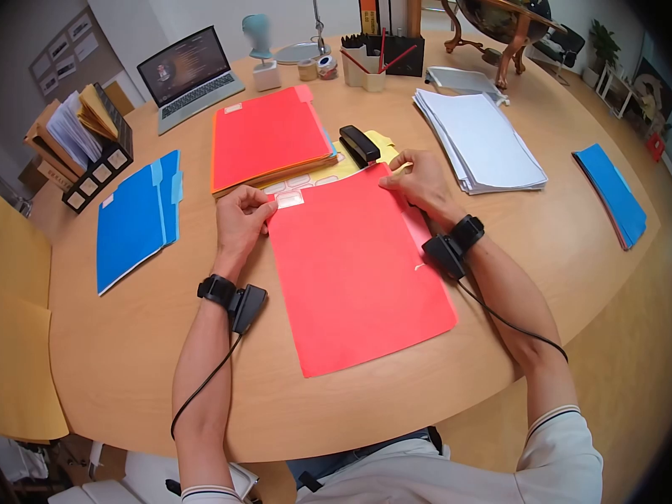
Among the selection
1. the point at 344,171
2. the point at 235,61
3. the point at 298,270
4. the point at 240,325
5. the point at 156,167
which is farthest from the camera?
the point at 235,61

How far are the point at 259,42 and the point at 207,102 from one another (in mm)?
245

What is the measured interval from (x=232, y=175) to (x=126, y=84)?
6.843 feet

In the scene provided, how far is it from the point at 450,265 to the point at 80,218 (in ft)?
3.03

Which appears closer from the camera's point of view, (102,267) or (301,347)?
(301,347)

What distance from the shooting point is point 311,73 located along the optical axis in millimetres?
595

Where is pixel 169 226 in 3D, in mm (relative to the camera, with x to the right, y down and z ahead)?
(-327, -50, 433)

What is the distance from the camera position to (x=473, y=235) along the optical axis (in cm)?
30.7

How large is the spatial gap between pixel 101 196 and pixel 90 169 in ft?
0.30

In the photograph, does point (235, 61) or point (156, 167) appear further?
point (235, 61)

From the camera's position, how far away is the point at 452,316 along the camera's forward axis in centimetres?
33.0

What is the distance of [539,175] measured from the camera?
1.260 feet

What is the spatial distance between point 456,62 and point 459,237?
793 millimetres

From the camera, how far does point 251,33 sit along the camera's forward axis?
47.1 cm

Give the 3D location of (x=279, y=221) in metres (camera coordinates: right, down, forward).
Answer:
(-0.091, -0.049, 0.411)

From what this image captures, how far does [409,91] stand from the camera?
0.56m

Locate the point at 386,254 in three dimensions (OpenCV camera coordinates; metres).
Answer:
(0.074, 0.004, 0.378)

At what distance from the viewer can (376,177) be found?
43.1cm

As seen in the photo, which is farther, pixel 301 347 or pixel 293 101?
pixel 293 101

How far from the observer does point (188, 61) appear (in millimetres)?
584

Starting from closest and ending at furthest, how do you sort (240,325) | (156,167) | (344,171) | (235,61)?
(240,325)
(344,171)
(156,167)
(235,61)

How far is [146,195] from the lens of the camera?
47.7 cm

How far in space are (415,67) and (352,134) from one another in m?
0.38
